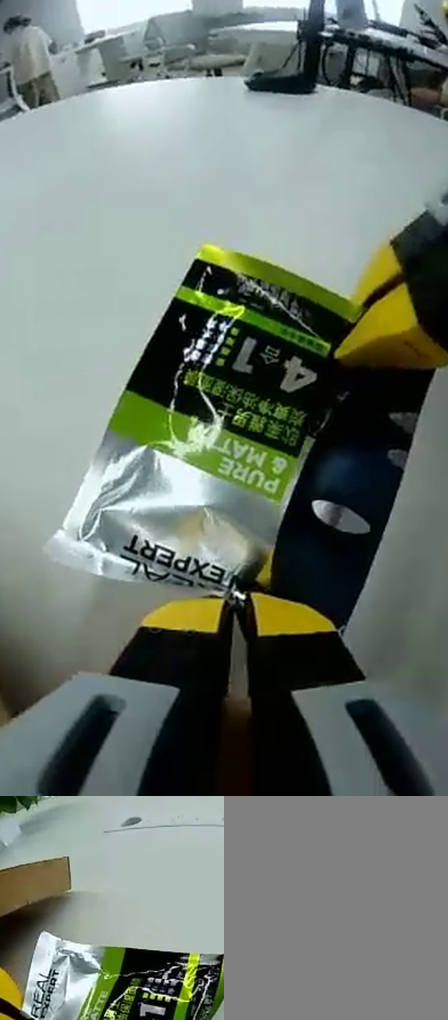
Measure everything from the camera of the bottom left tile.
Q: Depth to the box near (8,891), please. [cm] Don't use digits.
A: Twenty centimetres
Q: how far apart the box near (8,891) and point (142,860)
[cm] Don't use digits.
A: Seventeen centimetres
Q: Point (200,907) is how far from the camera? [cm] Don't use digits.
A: Twenty-one centimetres
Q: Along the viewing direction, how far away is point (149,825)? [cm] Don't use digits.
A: Thirty-nine centimetres
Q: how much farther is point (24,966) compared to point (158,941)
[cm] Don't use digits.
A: Four centimetres
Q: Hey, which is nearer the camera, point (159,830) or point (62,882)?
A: Point (62,882)
